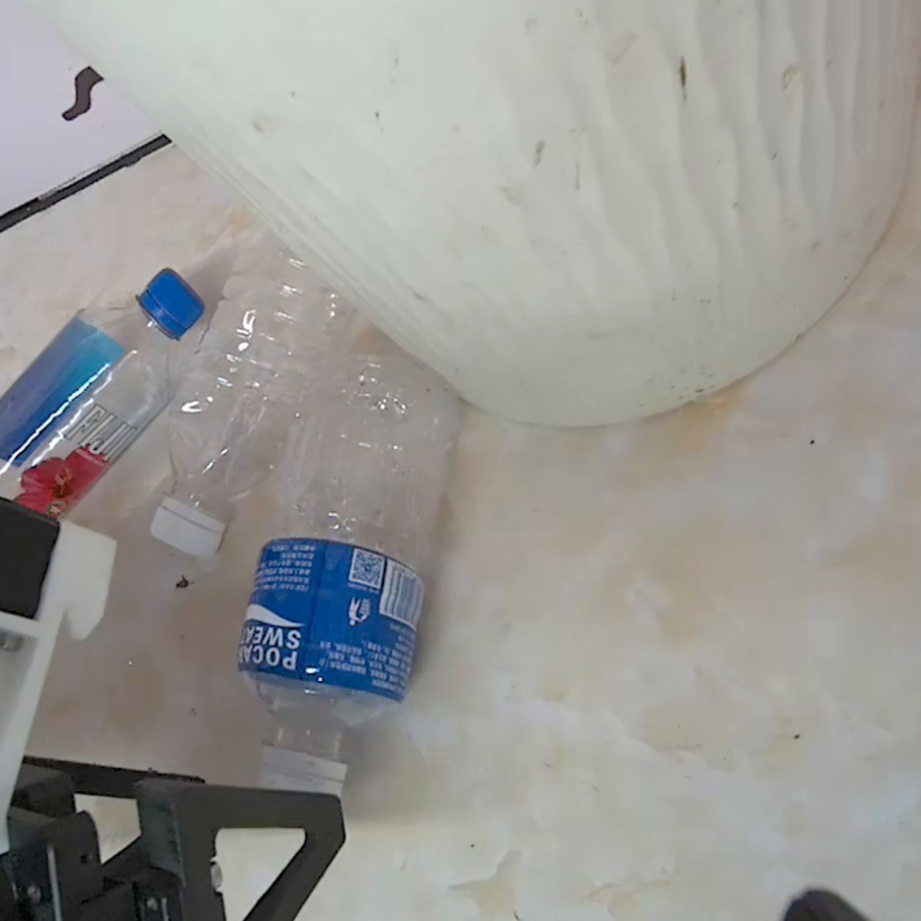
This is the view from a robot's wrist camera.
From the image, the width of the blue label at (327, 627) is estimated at 6.1 centimeters.
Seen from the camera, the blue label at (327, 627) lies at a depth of 30.4 centimeters.
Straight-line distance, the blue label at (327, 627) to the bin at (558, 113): 17.6 centimeters.
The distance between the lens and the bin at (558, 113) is 19.6 centimeters.
